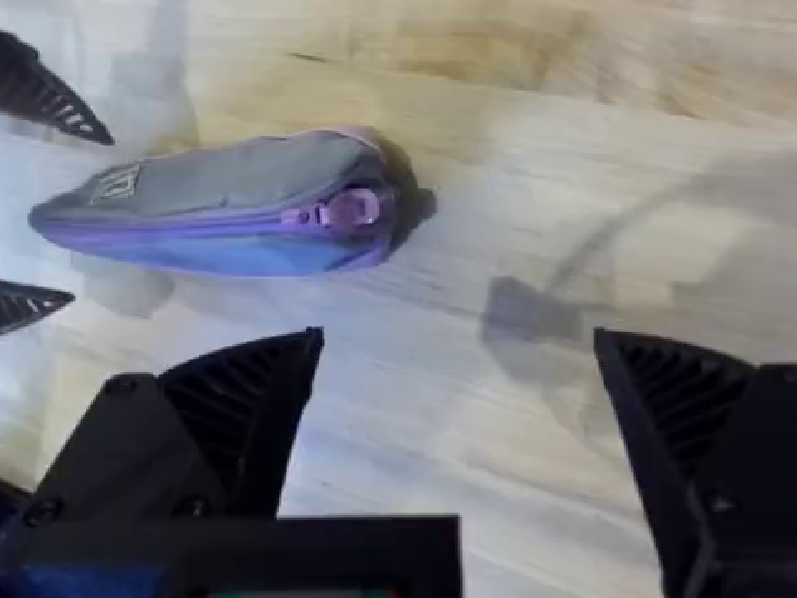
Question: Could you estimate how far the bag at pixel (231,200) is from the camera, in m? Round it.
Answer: Maybe 0.30 m.

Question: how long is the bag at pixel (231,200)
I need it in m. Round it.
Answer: About 0.22 m.

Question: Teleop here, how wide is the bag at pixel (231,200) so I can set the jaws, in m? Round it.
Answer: roughly 0.07 m

